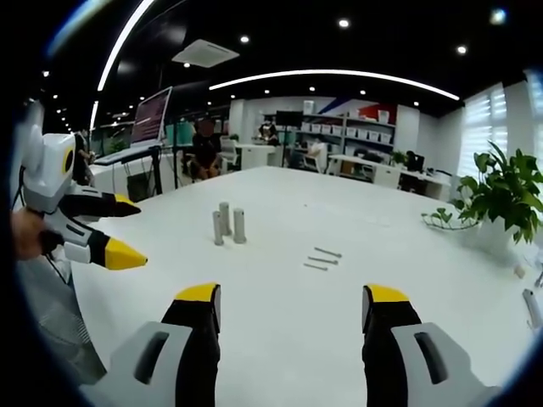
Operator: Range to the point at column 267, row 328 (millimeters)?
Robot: 168
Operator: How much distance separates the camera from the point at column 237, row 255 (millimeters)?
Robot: 293
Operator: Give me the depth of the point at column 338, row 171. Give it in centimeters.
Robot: 474.7
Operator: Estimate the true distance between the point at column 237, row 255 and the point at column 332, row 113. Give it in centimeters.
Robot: 577.6
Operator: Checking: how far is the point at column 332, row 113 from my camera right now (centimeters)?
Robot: 494.1
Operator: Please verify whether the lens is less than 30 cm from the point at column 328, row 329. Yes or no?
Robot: Yes.
